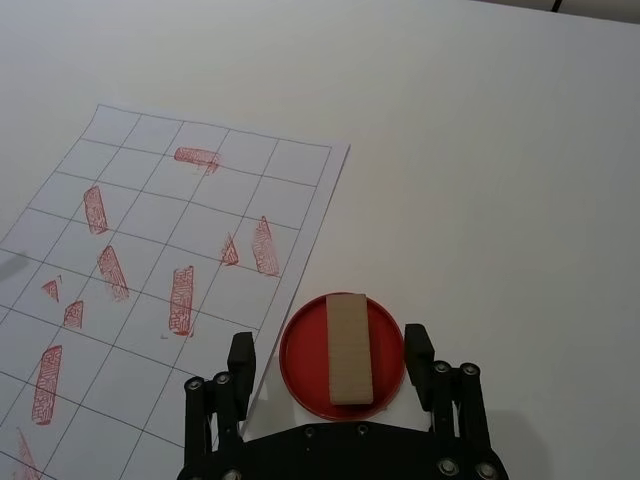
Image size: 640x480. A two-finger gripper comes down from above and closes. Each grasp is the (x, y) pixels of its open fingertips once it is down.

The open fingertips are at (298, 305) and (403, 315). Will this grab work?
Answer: Yes

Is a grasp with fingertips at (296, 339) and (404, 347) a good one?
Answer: Yes

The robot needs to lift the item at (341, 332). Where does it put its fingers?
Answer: [[310, 355], [391, 353]]

